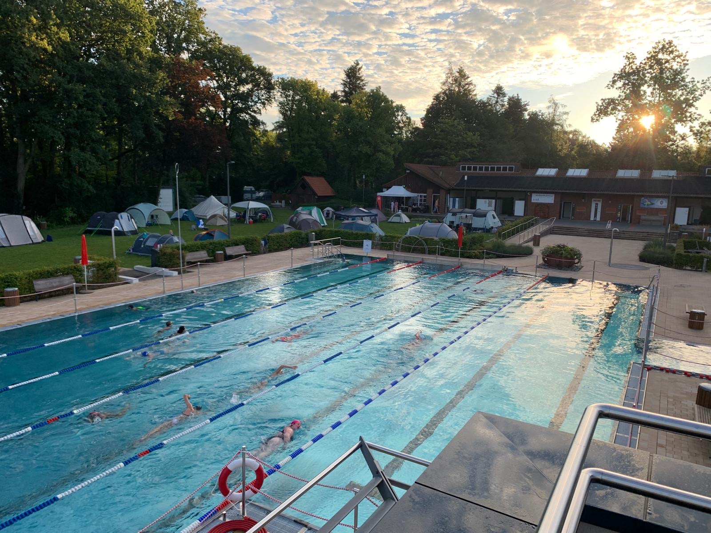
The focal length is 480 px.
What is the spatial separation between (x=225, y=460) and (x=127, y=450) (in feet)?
6.48

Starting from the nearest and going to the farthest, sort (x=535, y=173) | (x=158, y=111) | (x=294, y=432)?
(x=294, y=432)
(x=158, y=111)
(x=535, y=173)

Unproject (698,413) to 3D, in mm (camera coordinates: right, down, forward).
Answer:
(6770, 2909, 9508)

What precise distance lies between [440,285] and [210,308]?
10.4 meters

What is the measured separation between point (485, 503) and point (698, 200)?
46.9 meters

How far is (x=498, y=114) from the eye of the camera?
68.6 meters

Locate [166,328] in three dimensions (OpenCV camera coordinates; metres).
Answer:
(-6.17, 2.04, 15.71)

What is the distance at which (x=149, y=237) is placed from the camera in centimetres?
2709

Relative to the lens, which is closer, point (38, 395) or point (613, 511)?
point (613, 511)

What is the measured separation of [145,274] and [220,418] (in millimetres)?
14350

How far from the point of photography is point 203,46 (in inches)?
1935

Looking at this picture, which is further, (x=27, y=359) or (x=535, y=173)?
(x=535, y=173)

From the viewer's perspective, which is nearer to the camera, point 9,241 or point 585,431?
point 585,431

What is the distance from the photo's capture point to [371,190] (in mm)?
58188

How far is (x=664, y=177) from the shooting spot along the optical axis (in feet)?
116

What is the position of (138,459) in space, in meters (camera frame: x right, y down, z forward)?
(-4.06, 3.60, 9.01)

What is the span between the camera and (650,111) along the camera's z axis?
52.4 meters

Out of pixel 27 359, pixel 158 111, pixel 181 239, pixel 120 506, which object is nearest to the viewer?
pixel 120 506

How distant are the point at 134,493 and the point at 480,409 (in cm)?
718

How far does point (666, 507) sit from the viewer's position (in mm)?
2447

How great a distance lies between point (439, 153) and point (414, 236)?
32892 mm

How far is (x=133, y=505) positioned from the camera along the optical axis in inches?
313

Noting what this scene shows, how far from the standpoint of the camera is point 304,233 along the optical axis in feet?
105
